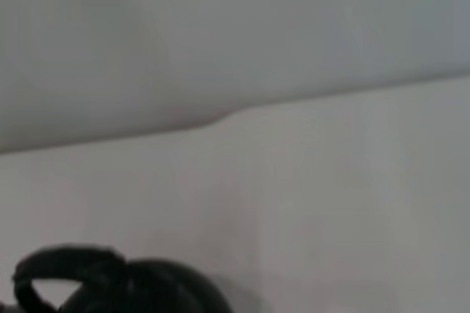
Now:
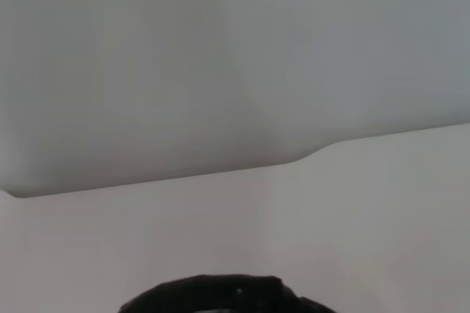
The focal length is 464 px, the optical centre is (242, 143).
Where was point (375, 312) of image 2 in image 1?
[240, 248]
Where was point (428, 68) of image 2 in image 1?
[311, 44]
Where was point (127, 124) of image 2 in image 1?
[62, 91]
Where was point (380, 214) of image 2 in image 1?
[262, 170]
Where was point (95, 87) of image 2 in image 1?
[29, 61]
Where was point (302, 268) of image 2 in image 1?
[196, 215]
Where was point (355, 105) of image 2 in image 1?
[255, 74]
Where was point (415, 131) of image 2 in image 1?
[305, 96]
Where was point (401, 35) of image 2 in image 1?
[283, 17]
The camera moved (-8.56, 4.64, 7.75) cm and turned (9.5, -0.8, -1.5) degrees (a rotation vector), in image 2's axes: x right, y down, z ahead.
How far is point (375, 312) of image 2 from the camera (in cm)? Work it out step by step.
Match in image 1: (240, 248)
Lens distortion: small
Corrected for the turn = (240, 248) rotated by (-9.5, 0.8, 1.5) degrees = (243, 333)
Disparity in x = 243 - 375 = -132 px
Pixels from centre = 243 - 242 = 1 px
Depth = (focal length * move right - pixels from centre * move ahead) / disparity = (464 * (-8.56) - 1 * 7.75) / (-132) = (-3971.84 - 7.75) / (-132) = -3979.59 / (-132) = 30.1 cm
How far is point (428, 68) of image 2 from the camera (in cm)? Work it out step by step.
Match in image 1: (311, 44)
Lens distortion: small
Corrected for the turn = (311, 44) rotated by (-9.5, 0.8, 1.5) degrees = (318, 124)
Disparity in x = 318 - 428 = -110 px
Pixels from centre = 318 - 242 = 76 px
Depth = (focal length * move right - pixels from centre * move ahead) / disparity = (464 * (-8.56) - 76 * 7.75) / (-110) = (-3971.84 - 589) / (-110) = -4560.84 / (-110) = 41.5 cm
